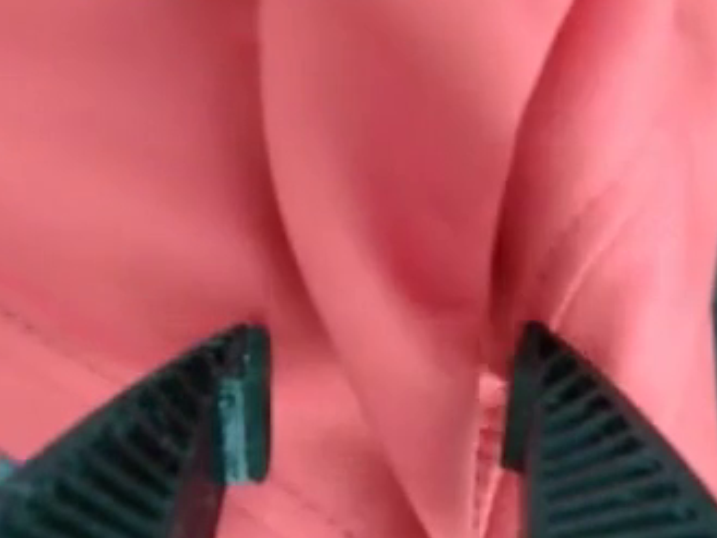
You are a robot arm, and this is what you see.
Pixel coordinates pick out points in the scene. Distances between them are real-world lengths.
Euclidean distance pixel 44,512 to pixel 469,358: 5.5 cm
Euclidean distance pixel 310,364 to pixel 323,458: 1.3 cm
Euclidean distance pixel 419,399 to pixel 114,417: 3.9 cm
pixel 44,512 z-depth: 9.5 cm
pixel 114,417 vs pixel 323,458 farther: pixel 323,458
